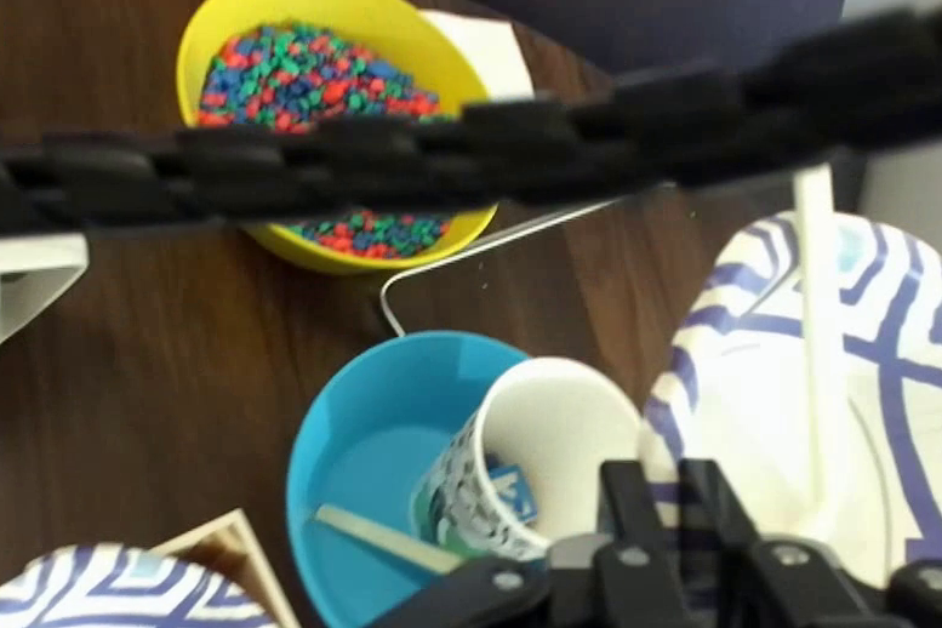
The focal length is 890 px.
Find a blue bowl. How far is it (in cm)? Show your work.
Pixel: (399, 398)
Edges: (320, 614), (438, 333)
Apparent size = sqrt((438 - 320)^2 + (614 - 333)^2) = 305 px
True size ≈ 14.4 cm
Distance from the camera = focal length * true size / apparent size = 890 * 14.4 / 305 = 42.0 cm
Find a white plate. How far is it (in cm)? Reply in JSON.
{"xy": [938, 477], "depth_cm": 21.0}
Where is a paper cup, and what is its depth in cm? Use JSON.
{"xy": [551, 426], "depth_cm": 43.5}
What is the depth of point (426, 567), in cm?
44.2
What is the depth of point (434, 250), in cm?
47.5
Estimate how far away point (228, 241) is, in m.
0.471
